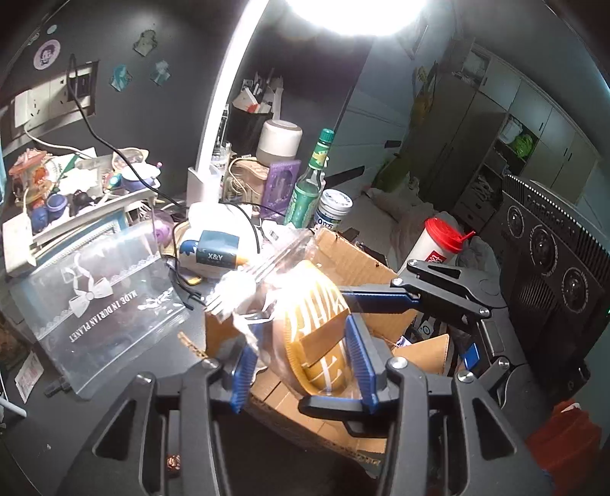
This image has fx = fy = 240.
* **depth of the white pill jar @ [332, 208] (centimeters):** 50.4
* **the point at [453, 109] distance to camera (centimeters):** 165.9
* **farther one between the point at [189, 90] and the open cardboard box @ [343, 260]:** point at [189, 90]
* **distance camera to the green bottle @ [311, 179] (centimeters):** 40.9
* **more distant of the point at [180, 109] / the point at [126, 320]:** point at [180, 109]
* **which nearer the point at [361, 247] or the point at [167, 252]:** point at [167, 252]
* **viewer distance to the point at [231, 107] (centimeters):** 45.4
